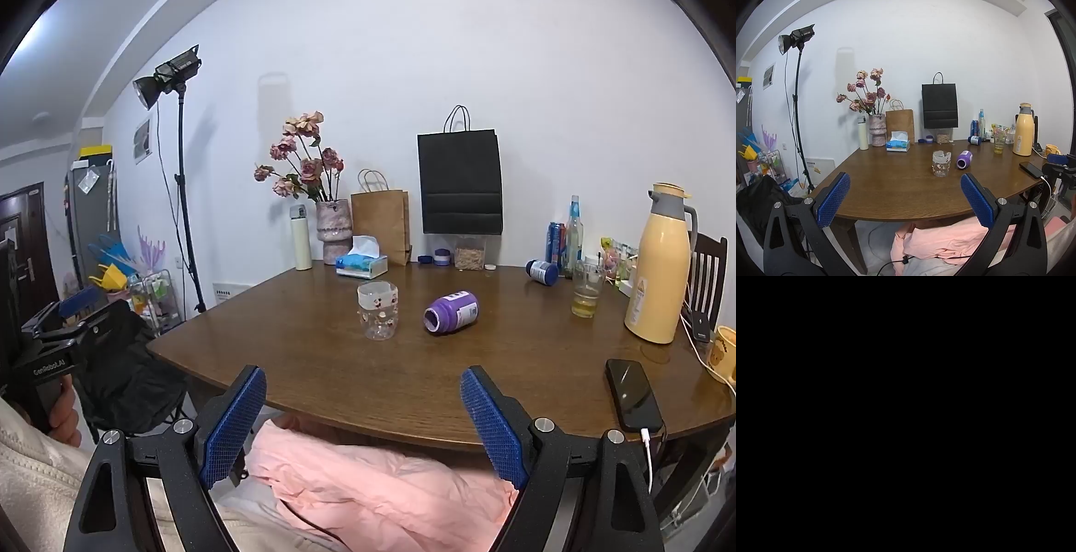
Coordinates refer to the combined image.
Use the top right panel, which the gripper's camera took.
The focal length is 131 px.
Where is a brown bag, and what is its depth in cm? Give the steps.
Pixel: (900, 123)
Endpoints: (886, 122), (913, 121)
Span in the image = sqrt((913 - 886)^2 + (122 - 121)^2) = 27 px
Actual span: about 20.8 cm
Distance from the camera = focal length * actual span / span in the image = 131 * 20.8 / 27 = 100.9 cm
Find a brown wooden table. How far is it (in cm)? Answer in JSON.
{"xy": [897, 182], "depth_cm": 45.7}
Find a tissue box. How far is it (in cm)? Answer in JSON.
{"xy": [898, 144], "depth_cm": 82.1}
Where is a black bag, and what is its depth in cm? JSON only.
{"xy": [940, 106], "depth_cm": 89.9}
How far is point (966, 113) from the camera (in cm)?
102.8
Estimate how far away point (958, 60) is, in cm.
94.4
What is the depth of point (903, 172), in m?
0.54
